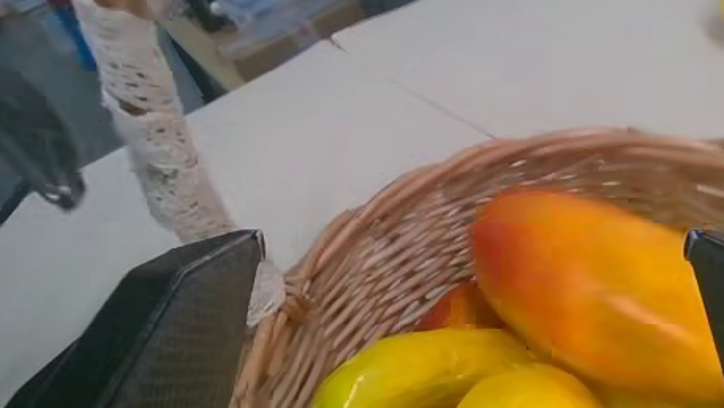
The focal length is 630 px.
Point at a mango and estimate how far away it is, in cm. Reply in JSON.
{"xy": [585, 277], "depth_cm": 17.9}
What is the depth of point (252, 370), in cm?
18.2
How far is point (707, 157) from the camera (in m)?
0.201
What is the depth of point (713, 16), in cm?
46.5
